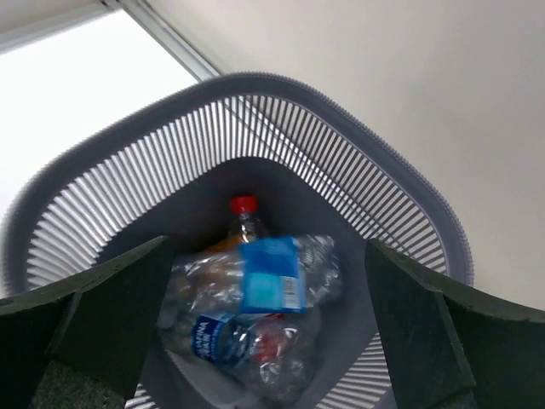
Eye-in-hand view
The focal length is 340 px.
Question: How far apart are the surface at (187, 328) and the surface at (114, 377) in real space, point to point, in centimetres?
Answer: 25.5 cm

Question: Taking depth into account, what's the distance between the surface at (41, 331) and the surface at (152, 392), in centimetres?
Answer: 22.8 cm

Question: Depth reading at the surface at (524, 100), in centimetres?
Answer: 29.6 cm

